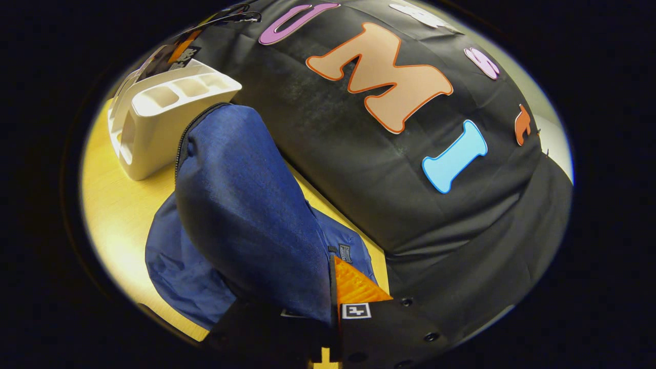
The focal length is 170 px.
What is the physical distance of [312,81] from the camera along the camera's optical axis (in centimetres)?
37.8

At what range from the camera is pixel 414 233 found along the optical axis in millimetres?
568

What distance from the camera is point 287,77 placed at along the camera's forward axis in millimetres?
379

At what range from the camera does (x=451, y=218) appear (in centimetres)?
50.4

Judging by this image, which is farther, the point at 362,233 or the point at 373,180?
the point at 362,233

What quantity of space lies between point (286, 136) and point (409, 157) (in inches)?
15.31

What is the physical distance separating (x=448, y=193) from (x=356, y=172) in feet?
1.117

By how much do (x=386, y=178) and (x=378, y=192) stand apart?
6.4 centimetres

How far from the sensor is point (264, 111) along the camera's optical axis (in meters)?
0.455

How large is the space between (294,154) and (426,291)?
0.927 metres

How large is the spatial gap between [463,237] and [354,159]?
2.122 feet

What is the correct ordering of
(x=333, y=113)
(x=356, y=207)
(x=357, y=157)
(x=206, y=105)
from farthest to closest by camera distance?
(x=356, y=207)
(x=357, y=157)
(x=333, y=113)
(x=206, y=105)

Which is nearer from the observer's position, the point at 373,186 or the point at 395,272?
the point at 373,186

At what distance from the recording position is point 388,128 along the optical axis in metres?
0.415

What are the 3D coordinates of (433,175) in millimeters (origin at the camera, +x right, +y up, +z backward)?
(337, 51, -448)

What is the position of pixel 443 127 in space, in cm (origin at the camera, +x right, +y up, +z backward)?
(34.2, 21.1, -37.1)

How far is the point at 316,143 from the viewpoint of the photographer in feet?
1.577

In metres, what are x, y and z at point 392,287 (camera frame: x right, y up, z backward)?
(0.344, -0.597, -0.684)

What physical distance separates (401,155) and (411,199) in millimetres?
177

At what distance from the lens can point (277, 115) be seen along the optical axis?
1.497ft

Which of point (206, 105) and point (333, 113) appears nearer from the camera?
point (206, 105)

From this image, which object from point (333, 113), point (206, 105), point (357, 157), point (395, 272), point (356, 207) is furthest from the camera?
point (395, 272)

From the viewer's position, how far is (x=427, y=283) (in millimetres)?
581
